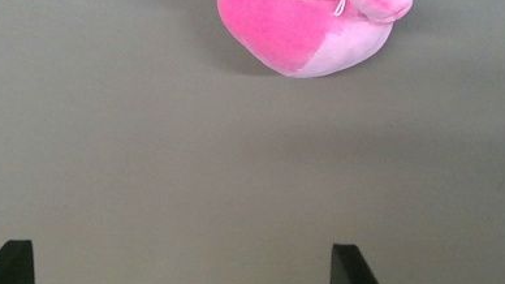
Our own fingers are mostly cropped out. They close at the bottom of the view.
fingertip plane to the pink toy ... 0.303 m
up-down alignment to the pink toy, tool frame ... Up by 0.112 m
the pink toy lateral position vs fingertips ... Right by 0.092 m
